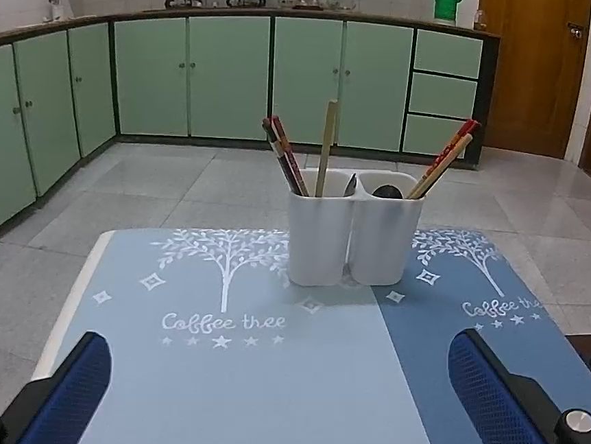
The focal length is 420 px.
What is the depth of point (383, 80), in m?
2.084
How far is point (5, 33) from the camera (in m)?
1.308
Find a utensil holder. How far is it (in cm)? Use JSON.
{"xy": [319, 221], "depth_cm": 44.9}
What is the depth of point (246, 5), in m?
2.204
